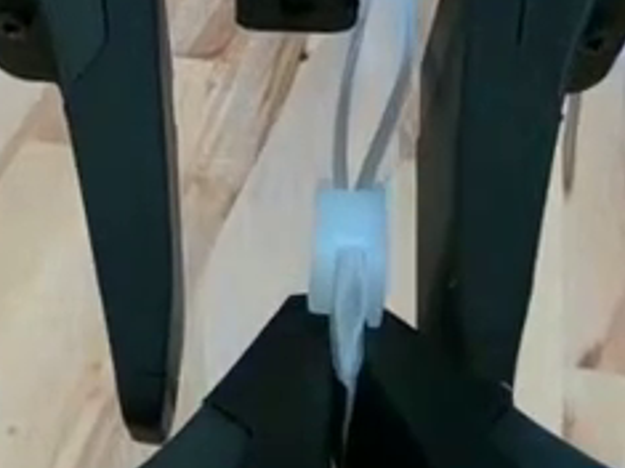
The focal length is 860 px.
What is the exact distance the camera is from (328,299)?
0.324ft

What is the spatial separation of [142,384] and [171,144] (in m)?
0.029

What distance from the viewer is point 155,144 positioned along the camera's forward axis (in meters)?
0.099

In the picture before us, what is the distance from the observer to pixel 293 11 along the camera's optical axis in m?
0.153

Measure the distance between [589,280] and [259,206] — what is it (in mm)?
147

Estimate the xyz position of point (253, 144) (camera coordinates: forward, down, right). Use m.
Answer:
(0.430, -0.045, -0.030)

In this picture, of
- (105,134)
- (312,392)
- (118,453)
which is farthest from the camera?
(118,453)

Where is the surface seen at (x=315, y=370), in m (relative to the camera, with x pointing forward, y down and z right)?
(0.082, 0.013, 0.000)

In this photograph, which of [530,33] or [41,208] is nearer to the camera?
[530,33]

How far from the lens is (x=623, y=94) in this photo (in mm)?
460

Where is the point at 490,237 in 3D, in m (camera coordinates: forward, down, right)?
(0.098, 0.000, 0.019)

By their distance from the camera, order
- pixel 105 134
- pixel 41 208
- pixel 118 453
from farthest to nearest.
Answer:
pixel 41 208 > pixel 118 453 > pixel 105 134

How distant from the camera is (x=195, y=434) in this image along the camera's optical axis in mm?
68

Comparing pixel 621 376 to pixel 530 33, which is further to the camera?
pixel 621 376

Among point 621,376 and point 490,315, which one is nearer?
point 490,315

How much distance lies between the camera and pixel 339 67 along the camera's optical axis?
18.58 inches

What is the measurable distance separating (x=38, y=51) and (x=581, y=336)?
0.278 meters

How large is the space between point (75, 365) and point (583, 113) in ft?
0.921

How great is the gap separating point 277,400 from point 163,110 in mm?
41

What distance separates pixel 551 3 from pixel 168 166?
0.167 feet

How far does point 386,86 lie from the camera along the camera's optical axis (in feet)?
1.522

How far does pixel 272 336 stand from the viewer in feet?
0.295

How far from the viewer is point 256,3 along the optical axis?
0.151 metres
